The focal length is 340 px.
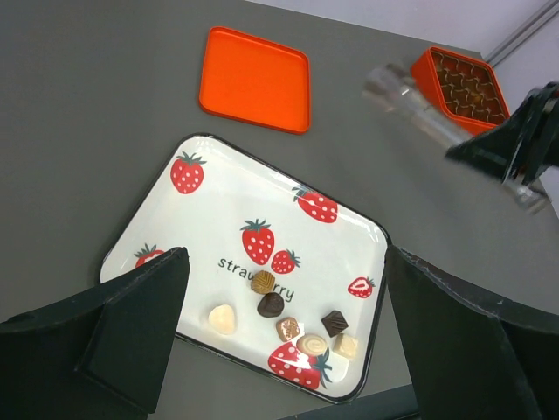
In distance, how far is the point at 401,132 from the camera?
0.659 metres

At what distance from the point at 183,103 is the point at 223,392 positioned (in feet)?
1.305

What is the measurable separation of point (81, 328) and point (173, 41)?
583 millimetres

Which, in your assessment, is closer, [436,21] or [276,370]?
[276,370]

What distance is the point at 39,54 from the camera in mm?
463

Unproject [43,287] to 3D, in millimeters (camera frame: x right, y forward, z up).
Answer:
(-258, 362, -82)

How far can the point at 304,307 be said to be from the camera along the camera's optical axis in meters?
0.453

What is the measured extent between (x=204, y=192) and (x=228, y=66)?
0.789 feet

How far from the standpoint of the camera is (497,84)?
2.443ft

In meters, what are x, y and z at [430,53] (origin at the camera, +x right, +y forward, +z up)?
(0.303, 0.701, 0.325)

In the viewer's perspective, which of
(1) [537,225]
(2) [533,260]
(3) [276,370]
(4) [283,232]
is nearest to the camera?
(3) [276,370]

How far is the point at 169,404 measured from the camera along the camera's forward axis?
36.3 cm

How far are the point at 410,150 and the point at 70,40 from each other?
587 mm

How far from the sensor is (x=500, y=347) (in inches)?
2.66

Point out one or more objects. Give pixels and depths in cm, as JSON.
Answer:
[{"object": "white strawberry tray", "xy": [217, 200], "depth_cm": 46.9}, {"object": "loose chocs", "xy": [271, 304], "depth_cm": 42.7}]

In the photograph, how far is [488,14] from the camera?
0.785 m

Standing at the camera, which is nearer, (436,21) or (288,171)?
(288,171)

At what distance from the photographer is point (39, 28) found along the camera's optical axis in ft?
1.573
